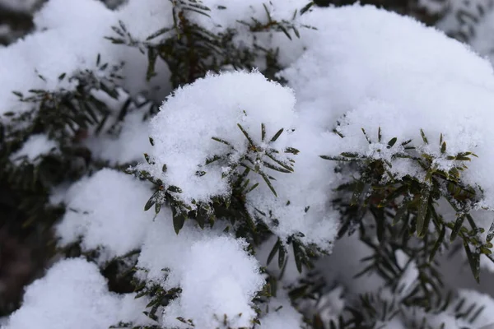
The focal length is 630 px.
**Question:** Width across the snow mound on branch near (221, 122), please. (Unit: millimetres) Tell me briefly.
**Answer:** 102 mm, roughly.

**Question:** What's the camera depth reading for the green leaf near (423, 212)? (Unit: millimetres) Tell me briefly.
**Answer:** Maybe 291 mm.

**Question:** Sanity check: how long is the green leaf near (423, 212) really? (Unit: millimetres) Tell me briefly.
**Answer:** Somewhere around 23 mm.

